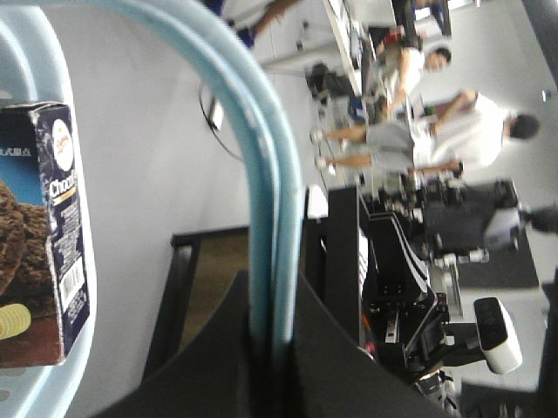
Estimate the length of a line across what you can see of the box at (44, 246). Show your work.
Actual size ≈ 13.2 cm
Edge pixels: (44, 103), (44, 364)
Size in the image = 364 − 103 = 261 px
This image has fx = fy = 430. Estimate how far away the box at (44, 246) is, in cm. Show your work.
Distance = focal length × actual size / size in the image = 430 × 13.2 / 261 = 21.7 cm
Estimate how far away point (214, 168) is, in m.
2.107
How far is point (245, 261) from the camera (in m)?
1.566
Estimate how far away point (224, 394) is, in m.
0.062
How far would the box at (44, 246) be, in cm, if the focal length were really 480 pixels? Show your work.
Distance = focal length × actual size / size in the image = 480 × 13.2 / 261 = 24.3 cm
